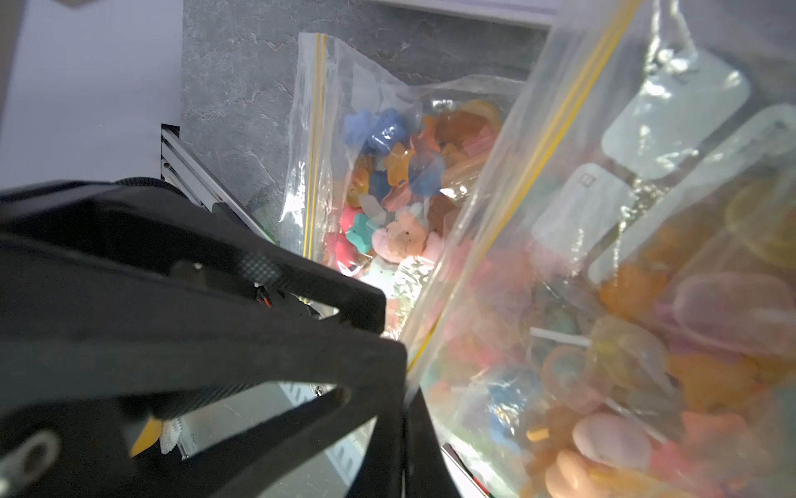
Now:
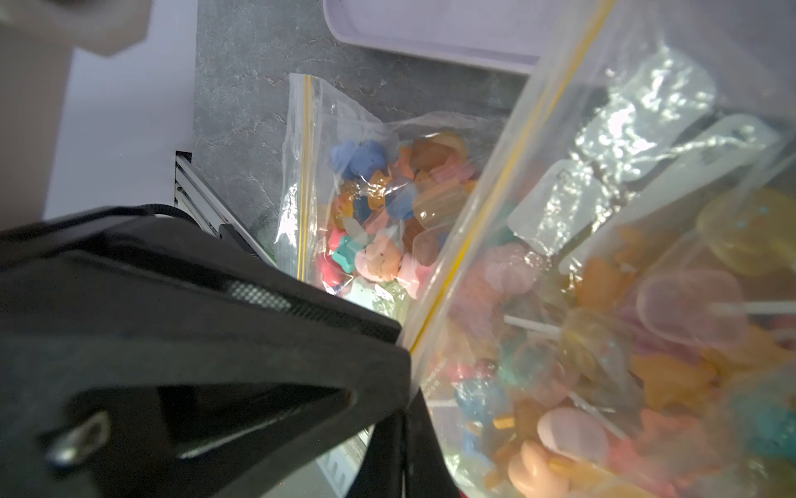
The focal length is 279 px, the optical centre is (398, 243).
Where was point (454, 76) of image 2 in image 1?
[490, 38]
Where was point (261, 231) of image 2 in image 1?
[260, 210]
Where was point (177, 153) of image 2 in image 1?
[162, 126]
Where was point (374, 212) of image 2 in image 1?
[394, 188]
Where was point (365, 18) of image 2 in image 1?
out of view
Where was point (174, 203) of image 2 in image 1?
[162, 179]
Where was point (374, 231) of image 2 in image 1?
[395, 209]
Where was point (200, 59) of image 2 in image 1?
[189, 21]
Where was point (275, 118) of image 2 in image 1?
[277, 87]
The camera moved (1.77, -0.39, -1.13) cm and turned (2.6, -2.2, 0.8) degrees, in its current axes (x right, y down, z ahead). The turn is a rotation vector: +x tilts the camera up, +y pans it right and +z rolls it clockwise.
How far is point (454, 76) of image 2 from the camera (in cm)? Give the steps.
In image 1: (490, 38)
Lens distortion: small, but non-square pixels can throw off triangulation
Depth ≈ 14.2 cm
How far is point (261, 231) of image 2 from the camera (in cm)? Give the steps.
In image 1: (260, 210)
Lens distortion: small
With the camera's turn undone = (260, 210) rotated by (-2.6, 2.2, -0.8) degrees = (273, 225)
Shift in x = 273 − 261 = 12 px
Pixels from centre = 273 − 398 = -125 px
Depth = (focal length × move right − pixels from centre × move ahead) ÷ shift = (279 × 1.77 − (-125) × (-1.13)) ÷ 12 = (493.83 − 141.25) ÷ 12 = 352.58 ÷ 12 = 29.4 cm
